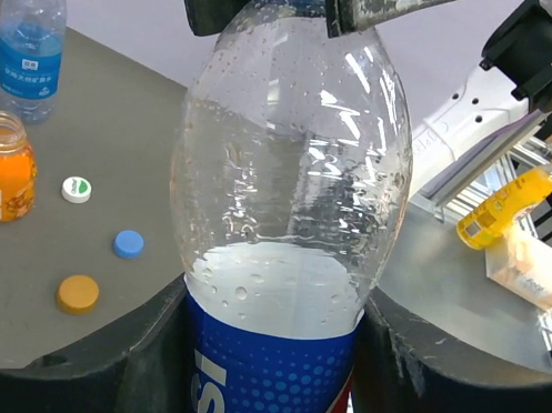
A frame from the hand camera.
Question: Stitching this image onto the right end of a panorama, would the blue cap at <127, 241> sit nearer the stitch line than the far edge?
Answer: yes

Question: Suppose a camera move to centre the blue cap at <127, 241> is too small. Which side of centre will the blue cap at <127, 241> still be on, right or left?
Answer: left

